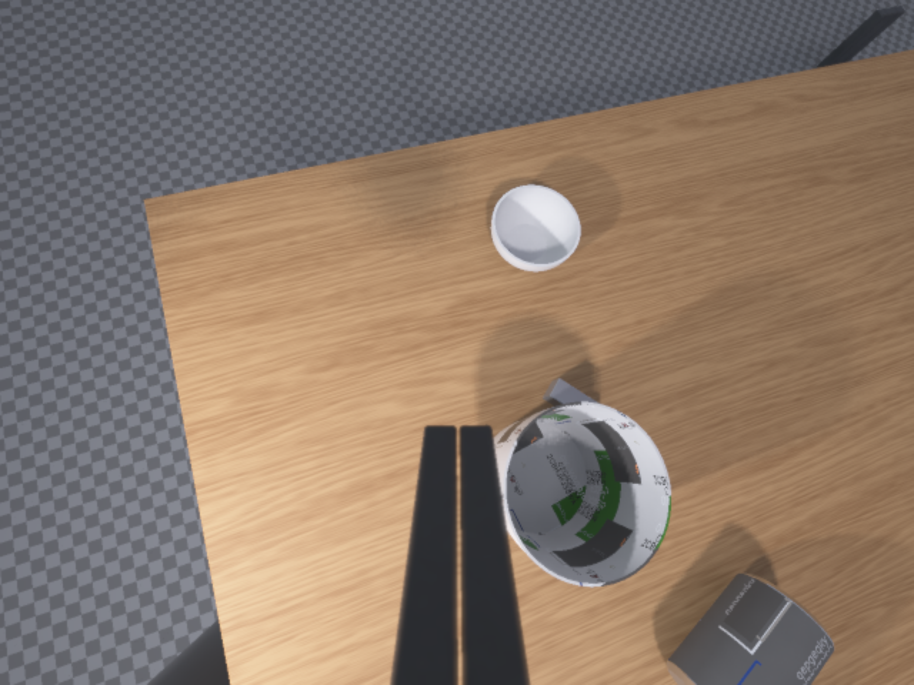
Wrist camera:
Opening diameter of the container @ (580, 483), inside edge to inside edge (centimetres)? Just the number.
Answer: 11.4
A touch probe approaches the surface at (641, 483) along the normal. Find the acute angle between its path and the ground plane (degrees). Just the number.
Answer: 2
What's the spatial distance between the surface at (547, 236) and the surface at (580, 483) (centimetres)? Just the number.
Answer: 26.2
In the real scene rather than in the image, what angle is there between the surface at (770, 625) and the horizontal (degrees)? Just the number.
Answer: 40
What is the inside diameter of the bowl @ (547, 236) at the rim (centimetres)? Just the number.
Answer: 8.7
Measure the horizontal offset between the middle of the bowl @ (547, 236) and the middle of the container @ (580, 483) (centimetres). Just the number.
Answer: 24.6
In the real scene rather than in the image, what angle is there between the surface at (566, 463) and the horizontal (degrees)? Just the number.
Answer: 0
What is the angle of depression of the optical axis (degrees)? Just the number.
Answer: 75
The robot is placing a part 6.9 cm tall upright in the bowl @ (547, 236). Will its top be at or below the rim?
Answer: No
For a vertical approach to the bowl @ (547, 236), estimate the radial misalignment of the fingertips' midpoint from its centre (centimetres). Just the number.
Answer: 24.6
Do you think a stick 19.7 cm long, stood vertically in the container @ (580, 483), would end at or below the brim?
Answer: No
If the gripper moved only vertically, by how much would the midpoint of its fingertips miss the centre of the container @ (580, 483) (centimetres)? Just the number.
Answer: 10.9
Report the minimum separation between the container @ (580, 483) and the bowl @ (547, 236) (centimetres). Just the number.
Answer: 14.5
